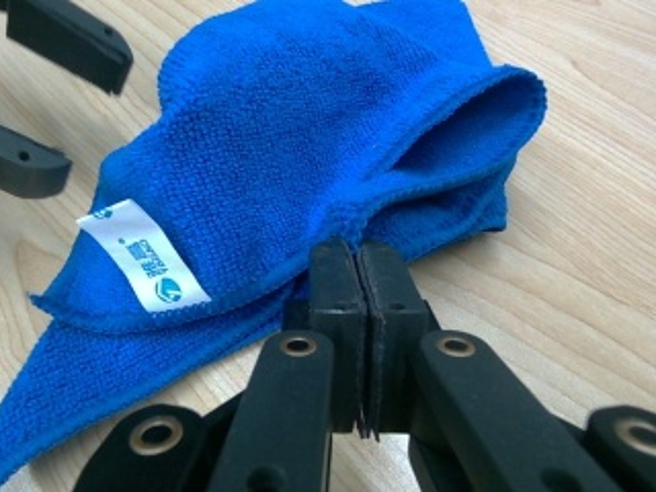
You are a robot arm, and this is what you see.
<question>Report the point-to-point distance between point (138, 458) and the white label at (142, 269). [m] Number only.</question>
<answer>0.081</answer>
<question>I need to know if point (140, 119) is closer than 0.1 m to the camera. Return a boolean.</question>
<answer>False</answer>
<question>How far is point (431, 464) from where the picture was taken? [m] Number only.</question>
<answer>0.066</answer>
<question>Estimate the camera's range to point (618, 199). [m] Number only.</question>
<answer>0.165</answer>
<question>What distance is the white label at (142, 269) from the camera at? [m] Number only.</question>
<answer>0.124</answer>
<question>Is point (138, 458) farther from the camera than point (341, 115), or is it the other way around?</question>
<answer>point (341, 115)</answer>
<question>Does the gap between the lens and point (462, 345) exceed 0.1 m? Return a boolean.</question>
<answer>False</answer>
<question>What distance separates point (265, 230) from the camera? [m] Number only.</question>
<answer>0.122</answer>
